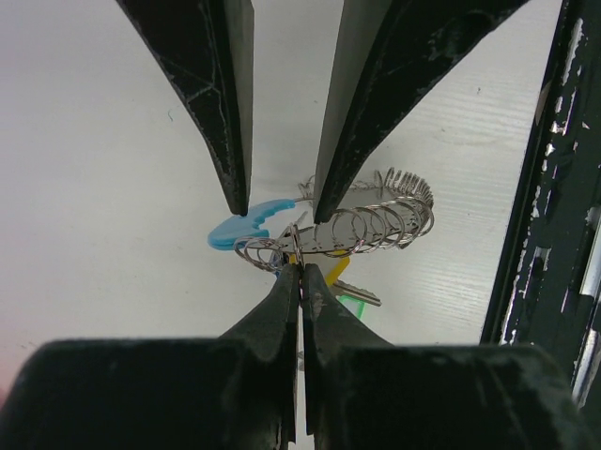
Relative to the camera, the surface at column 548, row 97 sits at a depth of 10.8 inches.
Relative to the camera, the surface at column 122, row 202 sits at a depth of 14.2 inches.
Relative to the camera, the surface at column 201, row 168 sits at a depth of 13.4 inches.
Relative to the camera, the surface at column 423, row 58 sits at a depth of 2.5 inches.
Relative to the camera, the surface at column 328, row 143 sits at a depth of 3.9 inches.
